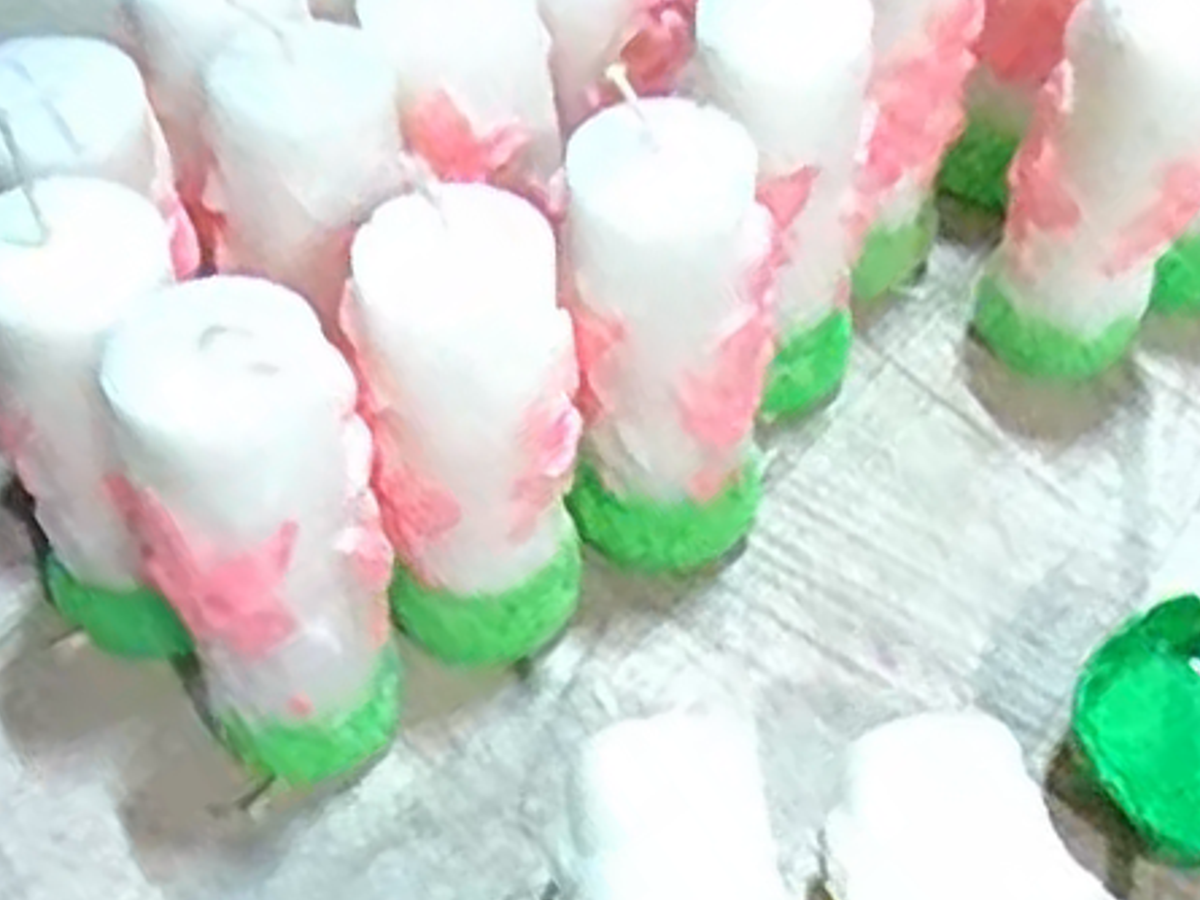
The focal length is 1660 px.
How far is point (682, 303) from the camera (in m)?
0.331
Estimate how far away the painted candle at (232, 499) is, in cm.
31.5
